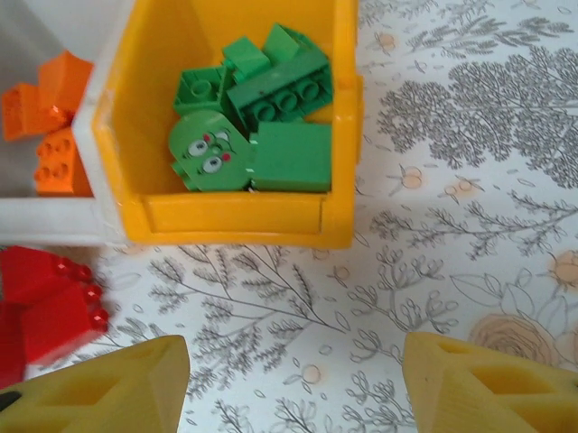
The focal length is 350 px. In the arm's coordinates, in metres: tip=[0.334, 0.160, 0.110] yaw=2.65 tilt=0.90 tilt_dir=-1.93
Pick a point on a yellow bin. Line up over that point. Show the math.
Yellow bin: at (172, 36)
Going straight down, the gripper lands at: (326, 367)
Offset right in the picture ≈ -0.080 m
Offset up in the picture ≈ 0.188 m
Picture right, in the arm's axes = (cos(yaw), sin(yaw)) = (cos(2.65), sin(2.65)) = (-0.882, 0.472)
Picture up, in the arm's axes = (-sin(yaw), cos(yaw)) = (-0.472, -0.882)
Move = offset right * picture right + offset up * picture up = -0.080 * (-0.882, 0.472) + 0.188 * (-0.472, -0.882) = (-0.018, -0.204) m
Goal = tip + move = (0.334, 0.160) + (-0.018, -0.204) = (0.316, -0.044) m
Distance to move = sqrt((-0.018)^2 + (-0.204)^2) = 0.205 m
Lined up to begin with (within 0.02 m)? 0.205 >= 0.02, so no
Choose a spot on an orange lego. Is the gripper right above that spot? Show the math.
Orange lego: at (63, 77)
Going straight down, the gripper lands at: (326, 367)
Offset right in the picture ≈ -0.146 m
Offset up in the picture ≈ 0.162 m
Picture right, in the arm's axes = (cos(yaw), sin(yaw)) = (cos(2.65), sin(2.65)) = (-0.882, 0.472)
Picture up, in the arm's axes = (-sin(yaw), cos(yaw)) = (-0.472, -0.882)
Move = offset right * picture right + offset up * picture up = -0.146 * (-0.882, 0.472) + 0.162 * (-0.472, -0.882) = (0.052, -0.212) m
Goal = tip + move = (0.334, 0.160) + (0.052, -0.212) = (0.386, -0.052) m
Distance to move = sqrt(0.052^2 + (-0.212)^2) = 0.218 m
Lined up (within 0.02 m)? 0.218 >= 0.02, so no
